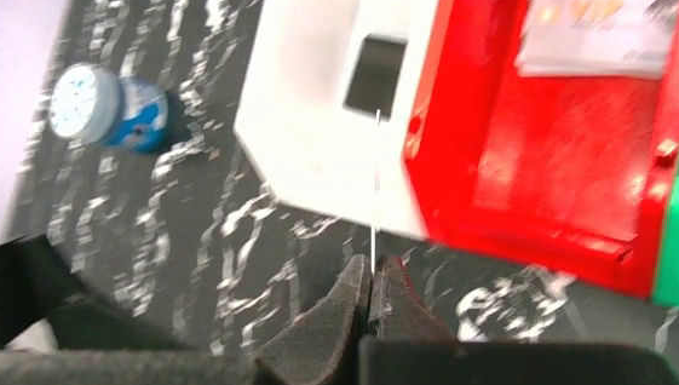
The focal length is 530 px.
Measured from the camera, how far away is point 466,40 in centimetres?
26.9

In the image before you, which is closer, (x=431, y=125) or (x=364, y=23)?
(x=431, y=125)

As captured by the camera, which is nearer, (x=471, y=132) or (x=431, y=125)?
(x=431, y=125)

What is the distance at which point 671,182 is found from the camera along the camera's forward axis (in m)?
0.183

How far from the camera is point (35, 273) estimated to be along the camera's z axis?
325mm

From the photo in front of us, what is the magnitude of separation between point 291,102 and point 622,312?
23.3cm

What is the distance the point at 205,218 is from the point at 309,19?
0.645 feet

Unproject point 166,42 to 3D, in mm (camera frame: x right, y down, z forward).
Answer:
(-161, -141, 519)

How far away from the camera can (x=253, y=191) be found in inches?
16.80

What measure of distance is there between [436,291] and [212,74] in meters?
0.280

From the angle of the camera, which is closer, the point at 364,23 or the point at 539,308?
the point at 539,308

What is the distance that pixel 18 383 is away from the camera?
0.034m

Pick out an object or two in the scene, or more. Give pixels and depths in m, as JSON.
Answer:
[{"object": "white card", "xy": [602, 22], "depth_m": 0.271}, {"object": "black card", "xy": [375, 74], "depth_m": 0.366}, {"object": "white bin", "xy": [305, 92], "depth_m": 0.355}, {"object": "thin pale credit card", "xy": [375, 188], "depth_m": 0.302}, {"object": "red bin", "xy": [567, 151], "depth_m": 0.281}]

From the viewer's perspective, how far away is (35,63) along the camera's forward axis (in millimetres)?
654

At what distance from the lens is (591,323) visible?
0.872 feet

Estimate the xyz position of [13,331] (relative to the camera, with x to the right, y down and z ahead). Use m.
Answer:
(-0.173, 0.075, 0.300)

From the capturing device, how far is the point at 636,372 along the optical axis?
0.030m

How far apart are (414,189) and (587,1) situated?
0.144 meters
